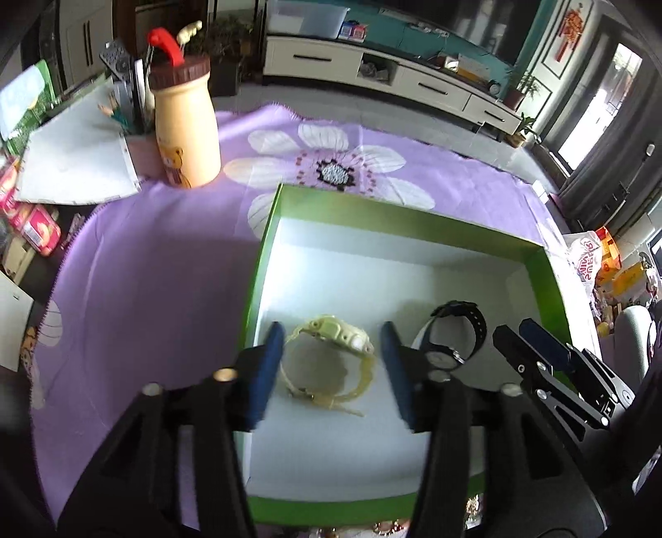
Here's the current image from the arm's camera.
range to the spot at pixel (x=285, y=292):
0.204 meters.
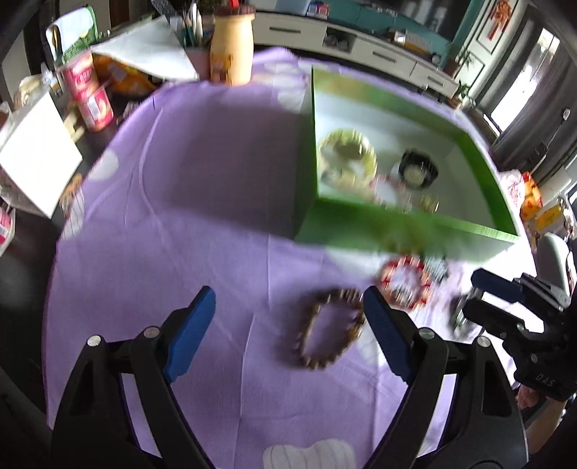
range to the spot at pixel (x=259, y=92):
0.293 meters.
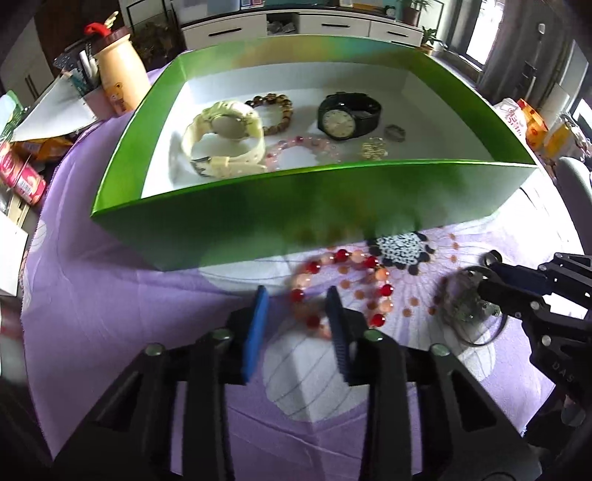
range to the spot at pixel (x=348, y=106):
0.205 meters.
